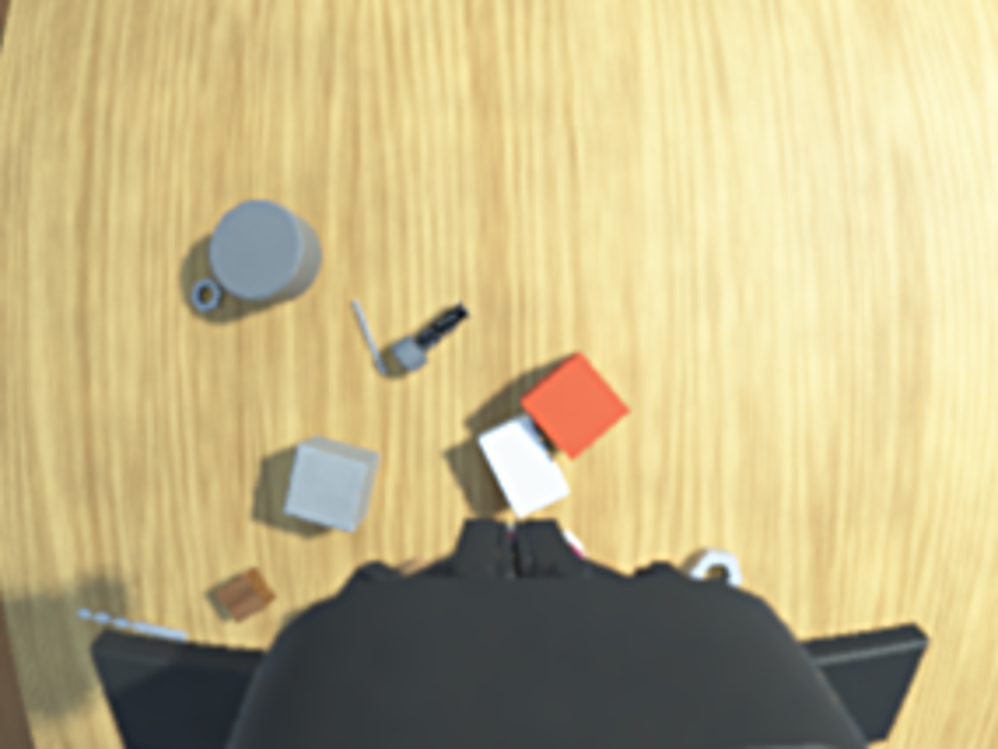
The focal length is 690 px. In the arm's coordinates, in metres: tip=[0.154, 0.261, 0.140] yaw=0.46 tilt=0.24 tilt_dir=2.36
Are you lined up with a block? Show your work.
Block: at (523, 463)
Going straight down, the gripper lands at: (512, 432)
Error right in the picture ≈ 0.006 m
Error up in the picture ≈ -0.015 m
Picture right, in the arm's axes = (cos(yaw), sin(yaw)) = (cos(0.46), sin(0.46)) = (0.896, 0.444)
Picture up, in the arm's axes = (-sin(yaw), cos(yaw)) = (-0.444, 0.896)
Move = error right × picture right + error up × picture up = 0.006 × (0.896, 0.444) + (-0.015) × (-0.444, 0.896) = (0.012, -0.011) m
Target = tip + move = (0.154, 0.261) + (0.012, -0.011) = (0.166, 0.250) m
Distance to move = √(0.012² + (-0.011)²) = 0.016 m
Lined up (within 0.02 m)? 0.016 < 0.02, so yes
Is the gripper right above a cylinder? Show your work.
Cylinder: at (264, 253)
Going straight down, the gripper lands at: (512, 432)
Error right in the picture ≈ -0.124 m
Error up in the picture ≈ 0.085 m
Picture right, in the arm's axes = (cos(yaw), sin(yaw)) = (cos(0.46), sin(0.46)) = (0.896, 0.444)
Picture up, in the arm's axes = (-sin(yaw), cos(yaw)) = (-0.444, 0.896)
Move = error right × picture right + error up × picture up = -0.124 × (0.896, 0.444) + 0.085 × (-0.444, 0.896) = (-0.149, 0.021) m
Target = tip + move = (0.154, 0.261) + (-0.149, 0.021) = (0.005, 0.282) m
Distance to move = √((-0.149)² + 0.021²) = 0.150 m
Lined up (within 0.02 m)? 0.150 ≥ 0.02, so no
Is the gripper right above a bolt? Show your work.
Bolt: at (428, 337)
Going straight down, the gripper lands at: (512, 432)
Error right in the picture ≈ -0.044 m
Error up in the picture ≈ 0.045 m
Picture right, in the arm's axes = (cos(yaw), sin(yaw)) = (cos(0.46), sin(0.46)) = (0.896, 0.444)
Picture up, in the arm's axes = (-sin(yaw), cos(yaw)) = (-0.444, 0.896)
Move = error right × picture right + error up × picture up = -0.044 × (0.896, 0.444) + 0.045 × (-0.444, 0.896) = (-0.059, 0.021) m
Target = tip + move = (0.154, 0.261) + (-0.059, 0.021) = (0.095, 0.282) m
Distance to move = √((-0.059)² + 0.021²) = 0.063 m
Lined up (within 0.02 m)? 0.063 ≥ 0.02, so no
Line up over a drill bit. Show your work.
Drill bit: at (138, 624)
Going straight down, the gripper lands at: (512, 432)
Error right in the picture ≈ -0.225 m
Error up in the picture ≈ -0.134 m
Picture right, in the arm's axes = (cos(yaw), sin(yaw)) = (cos(0.46), sin(0.46)) = (0.896, 0.444)
Picture up, in the arm's axes = (-sin(yaw), cos(yaw)) = (-0.444, 0.896)
Move = error right × picture right + error up × picture up = -0.225 × (0.896, 0.444) + (-0.134) × (-0.444, 0.896) = (-0.142, -0.220) m
Target = tip + move = (0.154, 0.261) + (-0.142, -0.220) = (0.012, 0.041) m
Distance to move = √((-0.142)² + (-0.220)²) = 0.262 m
Already lined up (within 0.02 m)? 0.262 ≥ 0.02, so no
